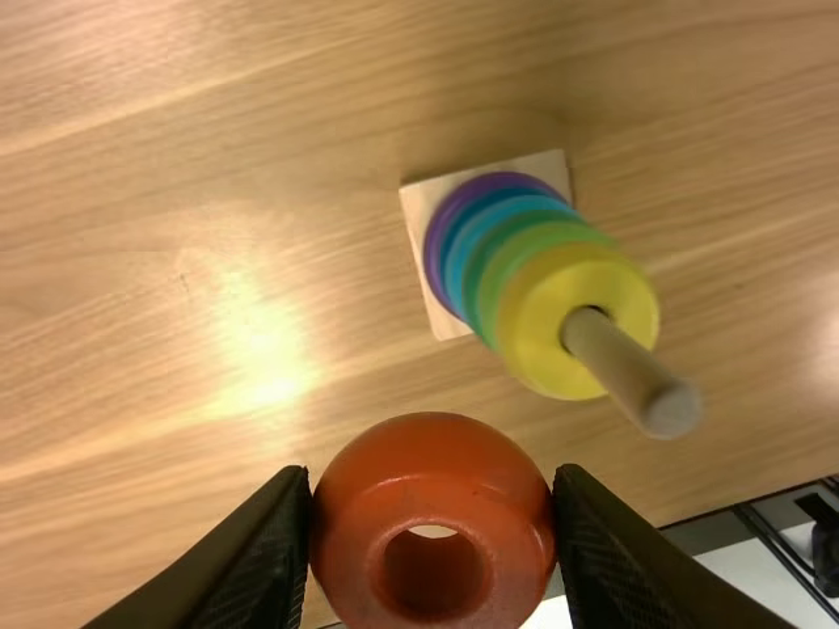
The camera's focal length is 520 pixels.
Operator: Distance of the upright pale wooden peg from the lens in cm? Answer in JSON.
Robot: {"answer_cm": 11.3}
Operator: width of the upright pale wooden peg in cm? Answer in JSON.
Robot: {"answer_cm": 1.3}
